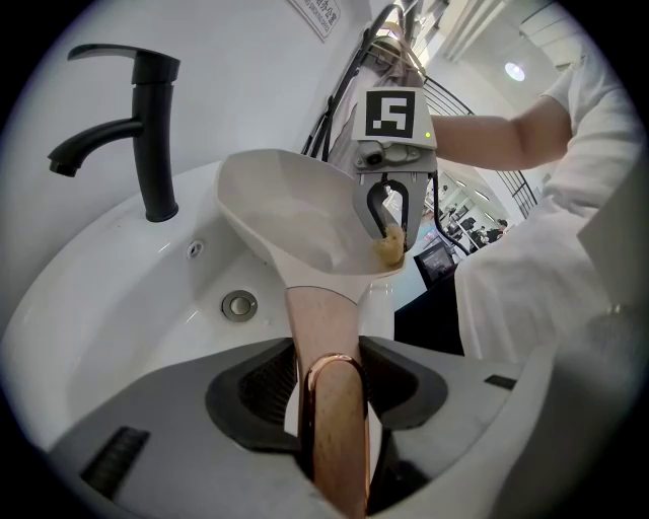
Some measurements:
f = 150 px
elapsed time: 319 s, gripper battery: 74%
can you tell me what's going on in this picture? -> a gripper is holding a pan-like utensil by its handle over a white sink with a black faucet, while a second gripper reaches into it and a person in a white top is at the right.
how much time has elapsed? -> 319 seconds have elapsed.
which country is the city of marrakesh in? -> morocco
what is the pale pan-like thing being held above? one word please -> sink
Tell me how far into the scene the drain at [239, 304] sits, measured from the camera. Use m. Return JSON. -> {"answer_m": 0.240}
